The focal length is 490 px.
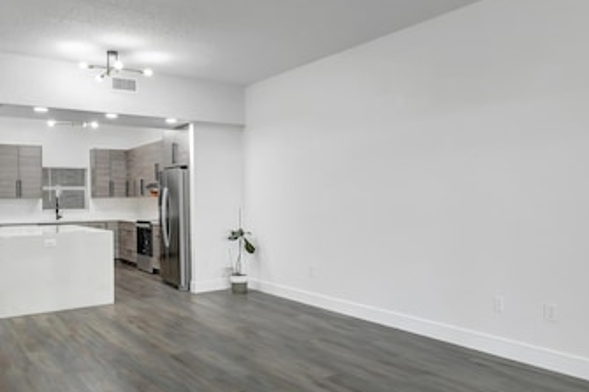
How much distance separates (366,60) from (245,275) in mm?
3399

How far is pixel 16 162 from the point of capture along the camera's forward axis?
8795 mm

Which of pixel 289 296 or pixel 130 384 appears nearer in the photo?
pixel 130 384

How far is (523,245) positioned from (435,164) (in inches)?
41.2

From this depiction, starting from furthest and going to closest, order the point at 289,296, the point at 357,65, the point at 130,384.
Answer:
1. the point at 289,296
2. the point at 357,65
3. the point at 130,384

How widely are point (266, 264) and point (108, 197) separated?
192 inches

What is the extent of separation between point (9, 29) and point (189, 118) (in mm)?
2463

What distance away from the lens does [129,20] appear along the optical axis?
4.27m

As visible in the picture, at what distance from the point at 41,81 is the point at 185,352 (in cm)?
340

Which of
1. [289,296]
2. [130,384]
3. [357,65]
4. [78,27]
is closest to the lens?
[130,384]

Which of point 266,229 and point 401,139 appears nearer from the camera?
point 401,139

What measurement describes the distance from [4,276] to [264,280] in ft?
10.3

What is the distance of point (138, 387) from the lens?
344 cm

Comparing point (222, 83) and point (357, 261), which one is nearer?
point (357, 261)

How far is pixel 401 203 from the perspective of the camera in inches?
190

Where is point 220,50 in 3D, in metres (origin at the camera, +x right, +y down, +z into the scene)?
(-0.80, -1.57, 5.24)

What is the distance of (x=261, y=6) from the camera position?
13.4 ft

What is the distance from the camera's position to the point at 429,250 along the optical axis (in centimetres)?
456

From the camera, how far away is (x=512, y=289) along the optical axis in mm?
3953

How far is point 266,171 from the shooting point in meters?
6.69

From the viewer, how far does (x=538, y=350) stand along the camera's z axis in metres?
3.80

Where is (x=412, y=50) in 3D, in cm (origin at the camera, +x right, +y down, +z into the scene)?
(112, -140, 472)

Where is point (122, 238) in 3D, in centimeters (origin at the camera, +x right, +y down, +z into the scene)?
(-350, 84, 990)
